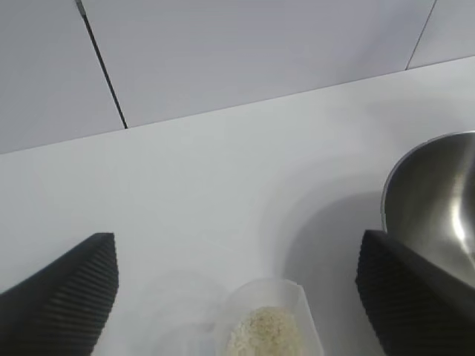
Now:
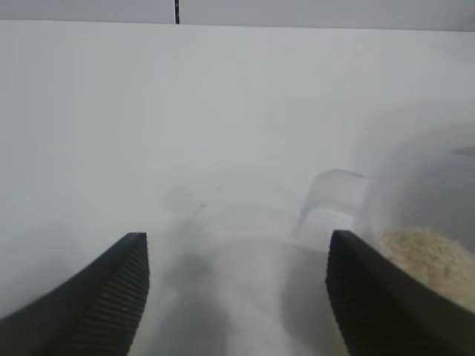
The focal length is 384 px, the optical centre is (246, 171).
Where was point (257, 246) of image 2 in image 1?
[196, 316]
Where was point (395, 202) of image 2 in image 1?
[287, 259]
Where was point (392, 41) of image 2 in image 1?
[287, 110]
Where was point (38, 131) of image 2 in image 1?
[31, 260]
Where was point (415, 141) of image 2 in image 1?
[301, 203]
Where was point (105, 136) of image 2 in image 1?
hidden
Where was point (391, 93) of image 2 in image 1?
[285, 163]
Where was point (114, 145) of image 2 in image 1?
hidden
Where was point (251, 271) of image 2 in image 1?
[193, 335]
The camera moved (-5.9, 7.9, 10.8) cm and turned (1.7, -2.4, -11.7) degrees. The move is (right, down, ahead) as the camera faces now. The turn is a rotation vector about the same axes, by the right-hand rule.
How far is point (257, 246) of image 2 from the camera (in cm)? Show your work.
Match in image 1: (196, 316)
Lens distortion: small
With the camera's turn undone = (196, 316) rotated by (-1.7, 2.4, 11.7) degrees = (182, 316)
Disparity in x = 182 − 257 = -75 px
Pixels from centre = 182 − 246 = -64 px
Depth = (focal length × move right − pixels from centre × move ahead) / disparity = (384 × (-5.9) − (-64) × 10.8) / (-75) = (-2265.6 − (-691.2)) / (-75) = -1574.4 / (-75) = 21.0 cm
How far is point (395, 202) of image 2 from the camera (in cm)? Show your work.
Match in image 1: (287, 259)
Lens distortion: small
With the camera's turn undone = (287, 259) rotated by (-1.7, 2.4, 11.7) degrees = (283, 280)
Disparity in x = 283 − 395 = -112 px
Pixels from centre = 283 − 246 = 37 px
Depth = (focal length × move right − pixels from centre × move ahead) / disparity = (384 × (-5.9) − 37 × 10.8) / (-112) = (-2265.6 − 399.6) / (-112) = -2665.2 / (-112) = 23.8 cm
